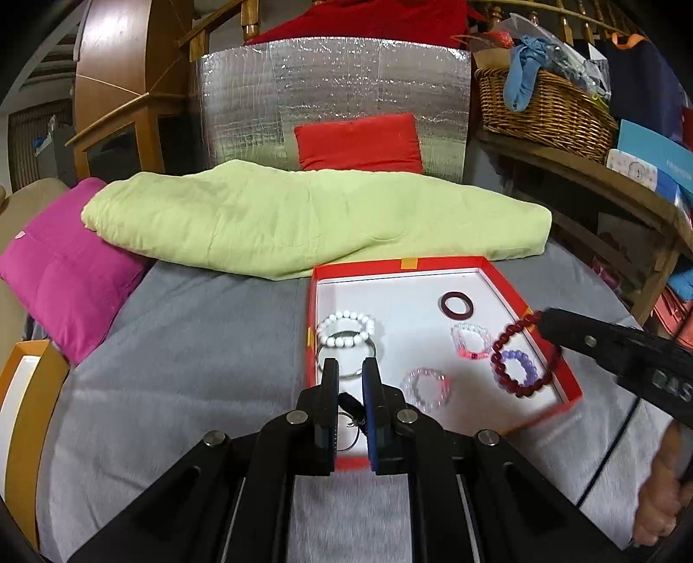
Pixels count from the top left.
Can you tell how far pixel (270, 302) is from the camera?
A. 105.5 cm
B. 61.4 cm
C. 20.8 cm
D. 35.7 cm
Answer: D.
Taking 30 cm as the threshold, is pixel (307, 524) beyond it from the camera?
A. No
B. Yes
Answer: A.
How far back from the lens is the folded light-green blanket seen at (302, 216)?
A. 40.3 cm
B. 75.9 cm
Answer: A.
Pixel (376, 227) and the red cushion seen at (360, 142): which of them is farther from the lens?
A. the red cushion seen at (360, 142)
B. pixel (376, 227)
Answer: A.
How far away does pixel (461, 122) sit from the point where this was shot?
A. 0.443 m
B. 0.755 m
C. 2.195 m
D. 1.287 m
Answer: B.
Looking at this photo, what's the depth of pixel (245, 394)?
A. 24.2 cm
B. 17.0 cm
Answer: A.
